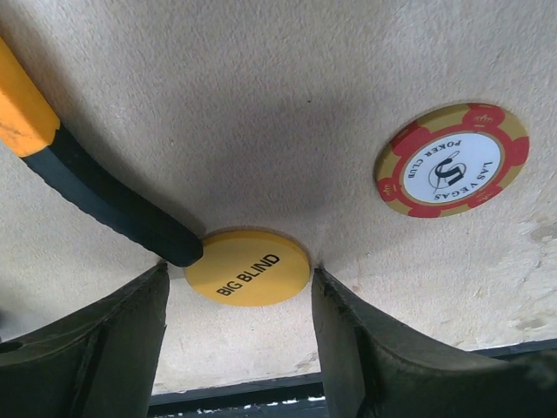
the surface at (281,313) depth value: 17cm.
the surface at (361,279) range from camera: 15cm.
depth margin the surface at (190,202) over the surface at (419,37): 4cm.
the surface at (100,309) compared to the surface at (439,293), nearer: The surface at (100,309).
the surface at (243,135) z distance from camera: 10cm.
